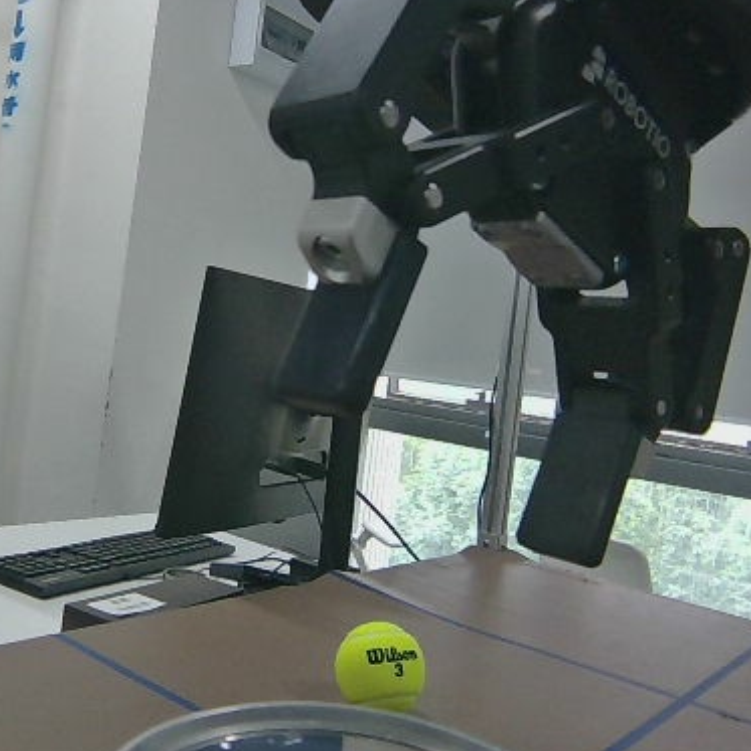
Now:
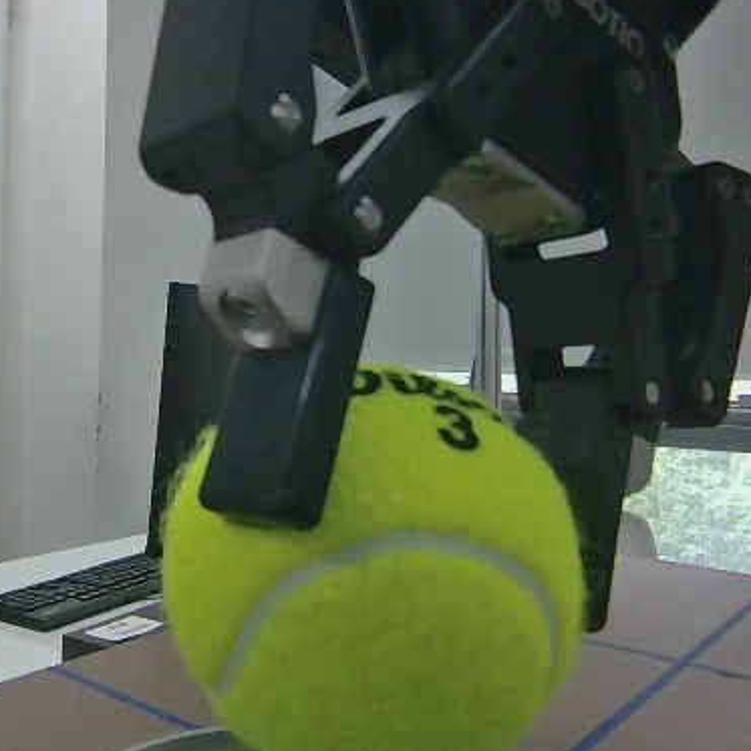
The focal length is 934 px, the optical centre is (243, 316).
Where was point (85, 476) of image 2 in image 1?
[88, 451]
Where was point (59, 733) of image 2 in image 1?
[64, 700]
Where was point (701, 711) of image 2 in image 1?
[702, 750]
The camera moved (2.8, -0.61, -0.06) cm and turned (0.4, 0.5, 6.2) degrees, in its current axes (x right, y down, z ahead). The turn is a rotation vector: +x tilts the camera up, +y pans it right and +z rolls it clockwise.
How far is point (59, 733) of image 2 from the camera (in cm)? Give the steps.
Match in image 1: (64, 700)
Lens distortion: small
Without the rotation = (64, 700) rotated by (-0.4, -0.5, -6.2) degrees = (98, 726)
Shift in x = 98 - 59 = 39 px
Pixels from centre = 98 - 243 = -145 px
Depth = (focal length * move right - pixels from centre * move ahead) / shift = (934 * 2.8 - (-145) * (-0.06)) / 39 = (2615.2 - 8.7) / 39 = 2606.5 / 39 = 66.8 cm
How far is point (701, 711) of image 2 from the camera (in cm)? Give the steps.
Match in image 1: (702, 750)
Lens distortion: small
Without the rotation = (702, 750) rotated by (-0.4, -0.5, -6.2) degrees = (738, 704)
Shift in x = 738 - 701 = 37 px
Pixels from centre = 738 - 243 = 495 px
Depth = (focal length * move right - pixels from centre * move ahead) / shift = (934 * 2.8 - 495 * (-0.06)) / 37 = (2615.2 - (-29.7)) / 37 = 2644.9 / 37 = 71.5 cm
